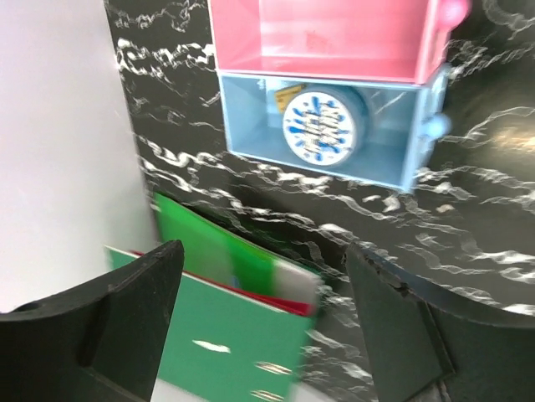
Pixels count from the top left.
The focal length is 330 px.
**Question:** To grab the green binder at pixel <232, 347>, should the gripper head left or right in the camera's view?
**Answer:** Left

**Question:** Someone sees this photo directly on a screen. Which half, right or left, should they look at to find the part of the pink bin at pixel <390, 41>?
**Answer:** Right

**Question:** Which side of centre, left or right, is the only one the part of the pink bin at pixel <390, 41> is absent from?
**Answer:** Left

